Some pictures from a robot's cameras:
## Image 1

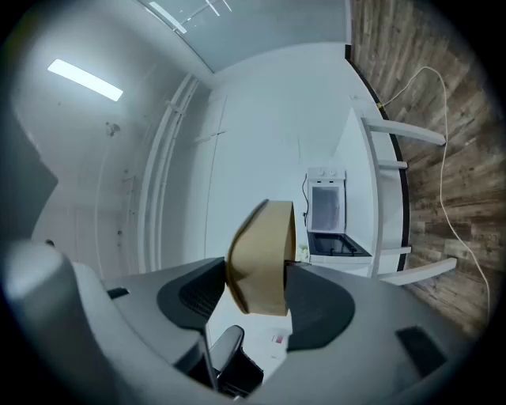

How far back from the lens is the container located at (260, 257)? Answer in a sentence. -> The photo places the container located at (260, 257) at a depth of 0.09 m.
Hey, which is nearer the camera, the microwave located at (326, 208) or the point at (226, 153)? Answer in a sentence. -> In the depth comparison of the microwave located at (326, 208) and the point at (226, 153), the closer one is the microwave located at (326, 208).
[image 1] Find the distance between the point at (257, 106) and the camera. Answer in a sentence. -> The depth of the point at (257, 106) is 1.51 m.
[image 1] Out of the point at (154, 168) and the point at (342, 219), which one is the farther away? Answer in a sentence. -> Of the point at (154, 168) and the point at (342, 219), the more distant from the viewpoint is the point at (154, 168).
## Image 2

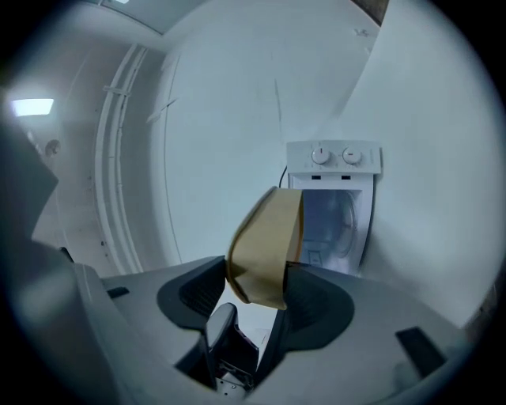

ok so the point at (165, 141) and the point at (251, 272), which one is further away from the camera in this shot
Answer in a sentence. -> Seen from the camera, of the point at (165, 141) and the point at (251, 272) the further one is the point at (165, 141).
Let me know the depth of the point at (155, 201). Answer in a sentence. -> The range from the camera to the point at (155, 201) is 1.31 m.
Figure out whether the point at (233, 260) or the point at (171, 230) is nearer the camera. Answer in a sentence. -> In the comparison between the point at (171, 230) and the point at (233, 260), the closer to the camera is the point at (233, 260).
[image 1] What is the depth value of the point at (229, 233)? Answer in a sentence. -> The photo places the point at (229, 233) at a depth of 1.44 m.
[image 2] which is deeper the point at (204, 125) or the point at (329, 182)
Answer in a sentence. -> Looking at the point at (204, 125) and the point at (329, 182), the one further back is the point at (204, 125).
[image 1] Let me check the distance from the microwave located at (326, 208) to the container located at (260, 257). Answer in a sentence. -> Going straight from the microwave located at (326, 208) to the container located at (260, 257) covers 0.86 m.
